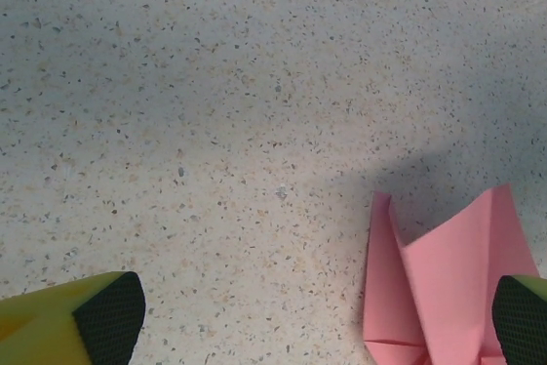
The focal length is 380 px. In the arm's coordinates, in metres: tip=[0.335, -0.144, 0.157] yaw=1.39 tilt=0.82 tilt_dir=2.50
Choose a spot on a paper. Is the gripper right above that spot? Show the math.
Paper: pixel (453, 349)
Where the gripper would land: (211, 266)
Offset right in the image ≈ 0.166 m
Offset up in the image ≈ -0.058 m
Image right, in the arm's axes = (cos(yaw), sin(yaw)) = (cos(1.39), sin(1.39)) = (0.180, 0.984)
Image up, in the arm's axes = (-sin(yaw), cos(yaw)) = (-0.984, 0.180)
Move = offset right × image right + offset up × image up = 0.166 × (0.180, 0.984) + (-0.058) × (-0.984, 0.180) = (0.087, 0.153) m
Target = tip + move = (0.335, -0.144) + (0.087, 0.153) = (0.422, 0.009) m
Length of the move = √(0.087² + 0.153²) = 0.176 m
Lined up (within 0.02 m)? 0.176 ≥ 0.02, so no
